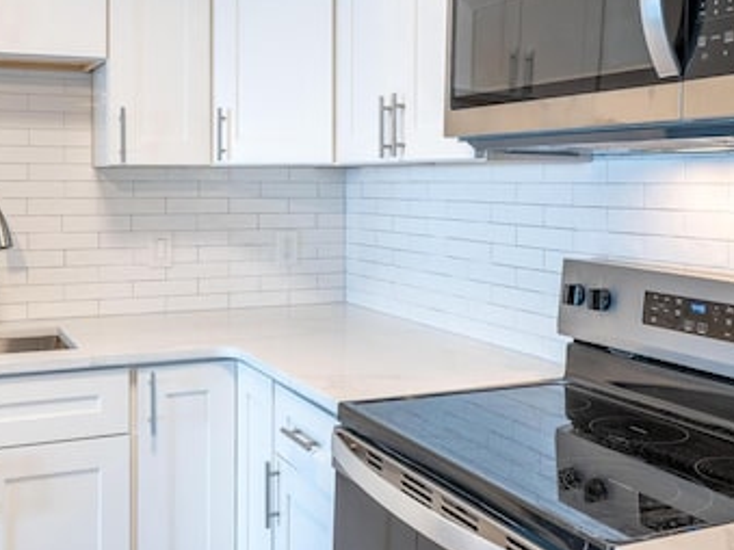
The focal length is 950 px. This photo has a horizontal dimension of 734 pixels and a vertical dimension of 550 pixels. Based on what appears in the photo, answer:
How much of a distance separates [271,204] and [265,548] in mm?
1189

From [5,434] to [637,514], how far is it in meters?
1.50

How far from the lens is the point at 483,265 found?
2.44 meters

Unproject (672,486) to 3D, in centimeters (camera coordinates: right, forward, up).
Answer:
(43, 138, -30)

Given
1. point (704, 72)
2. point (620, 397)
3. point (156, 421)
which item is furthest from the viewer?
point (156, 421)

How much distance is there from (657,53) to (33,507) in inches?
67.7

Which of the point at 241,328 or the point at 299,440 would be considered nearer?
the point at 299,440

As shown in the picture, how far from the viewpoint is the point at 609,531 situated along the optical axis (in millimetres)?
1182

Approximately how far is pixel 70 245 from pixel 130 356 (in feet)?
2.23

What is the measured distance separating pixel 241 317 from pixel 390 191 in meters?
0.59

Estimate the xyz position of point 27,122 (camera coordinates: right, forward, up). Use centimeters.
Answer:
(-100, 271, 45)

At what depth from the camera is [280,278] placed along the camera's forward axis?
10.1 ft

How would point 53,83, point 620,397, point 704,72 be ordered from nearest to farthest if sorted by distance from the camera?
point 704,72, point 620,397, point 53,83

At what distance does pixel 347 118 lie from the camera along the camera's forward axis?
2.45m

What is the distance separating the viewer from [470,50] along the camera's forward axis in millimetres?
1799

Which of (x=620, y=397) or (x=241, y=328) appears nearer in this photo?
(x=620, y=397)

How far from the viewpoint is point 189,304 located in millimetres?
2978

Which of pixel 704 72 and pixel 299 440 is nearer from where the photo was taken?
pixel 704 72

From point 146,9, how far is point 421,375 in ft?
4.25

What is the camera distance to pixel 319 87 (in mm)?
2517

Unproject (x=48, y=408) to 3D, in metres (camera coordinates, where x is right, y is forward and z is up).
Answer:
(-0.75, 2.21, -0.31)

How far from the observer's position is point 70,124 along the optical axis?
2769 mm
